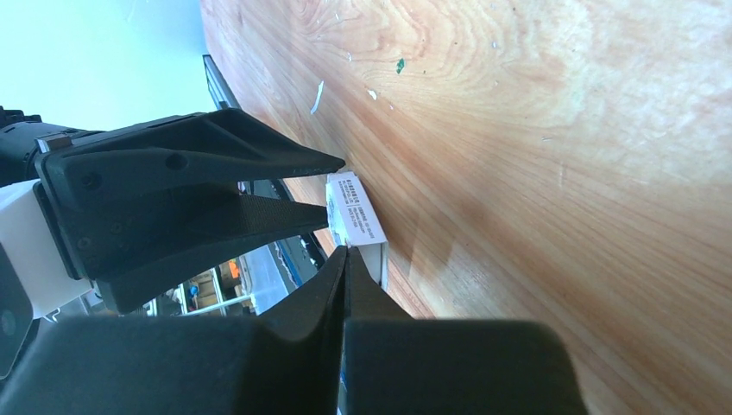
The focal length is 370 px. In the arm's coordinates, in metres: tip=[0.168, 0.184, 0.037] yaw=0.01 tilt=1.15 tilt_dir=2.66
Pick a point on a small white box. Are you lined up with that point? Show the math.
Small white box: pixel (354, 225)
Spot straight below the gripper: (381, 245)
Error right in the image ≈ -0.011 m
Error up in the image ≈ 0.006 m
Image right, in the arm's axes = (cos(yaw), sin(yaw)) = (cos(0.01), sin(0.01)) = (1.000, 0.010)
Image up, in the arm's axes = (-sin(yaw), cos(yaw)) = (-0.010, 1.000)
Move = error right × image right + error up × image up = -0.011 × (1.000, 0.010) + 0.006 × (-0.010, 1.000) = (-0.011, 0.006) m
New position = tip + move = (0.168, 0.184) + (-0.011, 0.006) = (0.157, 0.190) m
Length of the move = √((-0.011)² + 0.006²) = 0.013 m
Lined up (within 0.02 m)? 0.013 < 0.02, so yes
